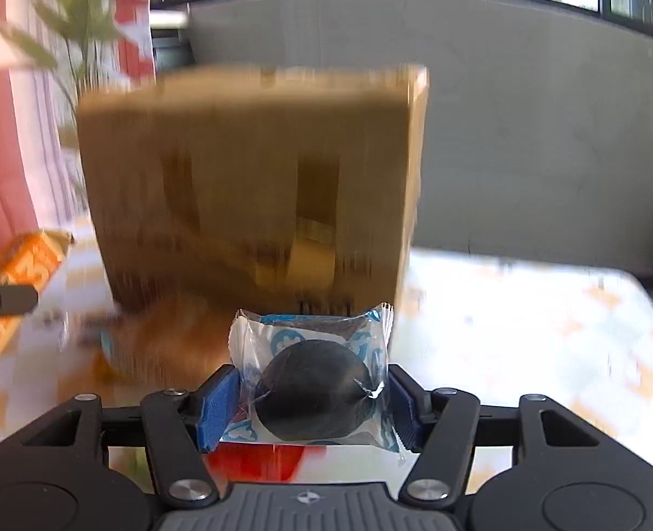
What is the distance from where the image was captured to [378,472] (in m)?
0.23

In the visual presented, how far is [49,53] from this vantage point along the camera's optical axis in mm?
529

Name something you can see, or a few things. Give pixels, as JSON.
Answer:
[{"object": "clear-and-blue wrapped round dark cookie", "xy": [312, 393]}]

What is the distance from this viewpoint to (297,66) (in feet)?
4.50

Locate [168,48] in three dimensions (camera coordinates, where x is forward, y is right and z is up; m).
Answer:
(1.218, -0.550, 0.774)

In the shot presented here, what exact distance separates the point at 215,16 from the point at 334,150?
145.6 cm

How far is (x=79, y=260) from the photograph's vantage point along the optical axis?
50.0cm

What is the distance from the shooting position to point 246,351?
0.12m

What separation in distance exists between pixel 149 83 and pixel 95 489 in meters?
0.29

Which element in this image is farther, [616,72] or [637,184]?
[637,184]

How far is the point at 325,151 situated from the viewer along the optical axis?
25.6 centimetres

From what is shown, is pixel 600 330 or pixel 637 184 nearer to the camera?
pixel 600 330

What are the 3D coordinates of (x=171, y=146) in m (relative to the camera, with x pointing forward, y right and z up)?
(0.280, -0.115, 0.090)

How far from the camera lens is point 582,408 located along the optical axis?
10.59 inches

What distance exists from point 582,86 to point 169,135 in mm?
1513

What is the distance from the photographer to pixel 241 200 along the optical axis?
0.943ft

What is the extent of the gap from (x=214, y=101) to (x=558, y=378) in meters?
0.35

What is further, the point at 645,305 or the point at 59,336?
the point at 645,305
